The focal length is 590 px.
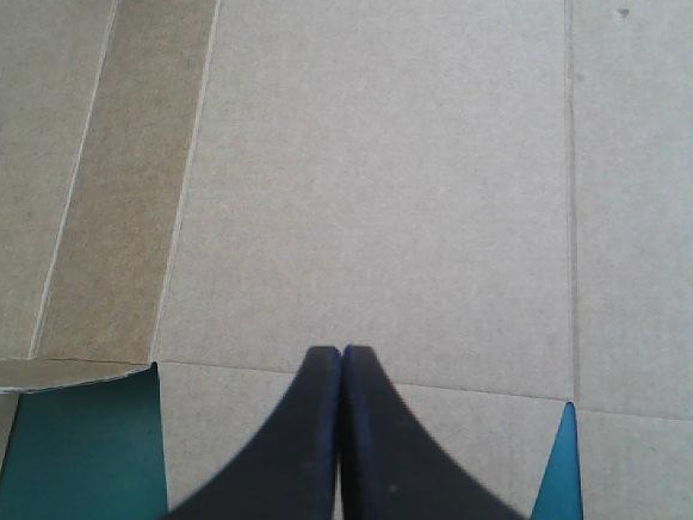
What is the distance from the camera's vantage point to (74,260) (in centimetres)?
33.4

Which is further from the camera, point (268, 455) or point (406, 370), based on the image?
point (406, 370)

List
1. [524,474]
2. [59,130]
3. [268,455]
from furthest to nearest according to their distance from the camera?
[59,130] → [524,474] → [268,455]

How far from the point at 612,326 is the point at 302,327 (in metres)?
0.14

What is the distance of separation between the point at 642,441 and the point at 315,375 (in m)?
0.18

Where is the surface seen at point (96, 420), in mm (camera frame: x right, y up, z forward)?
(-126, -80, 299)

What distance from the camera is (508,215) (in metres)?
0.27

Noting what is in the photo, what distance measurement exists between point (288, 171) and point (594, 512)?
20.6 cm

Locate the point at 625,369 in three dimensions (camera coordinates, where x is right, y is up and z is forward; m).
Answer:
(0.112, -0.044, 0.244)

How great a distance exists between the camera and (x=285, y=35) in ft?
1.11

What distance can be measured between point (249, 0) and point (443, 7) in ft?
0.39

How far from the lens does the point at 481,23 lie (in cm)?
30.4

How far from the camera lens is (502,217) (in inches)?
10.78

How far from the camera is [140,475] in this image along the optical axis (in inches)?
11.18

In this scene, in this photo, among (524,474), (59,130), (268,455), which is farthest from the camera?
(59,130)

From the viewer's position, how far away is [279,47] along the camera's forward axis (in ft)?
1.10

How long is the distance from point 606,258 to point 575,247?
13 millimetres

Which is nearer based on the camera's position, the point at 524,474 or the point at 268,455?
the point at 268,455

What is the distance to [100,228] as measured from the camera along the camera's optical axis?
335mm

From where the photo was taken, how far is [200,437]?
28.3 centimetres

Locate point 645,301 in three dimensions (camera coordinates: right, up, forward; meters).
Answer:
(0.123, -0.017, 0.249)

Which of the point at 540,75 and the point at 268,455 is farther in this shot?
the point at 540,75

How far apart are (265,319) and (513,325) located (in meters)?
0.12
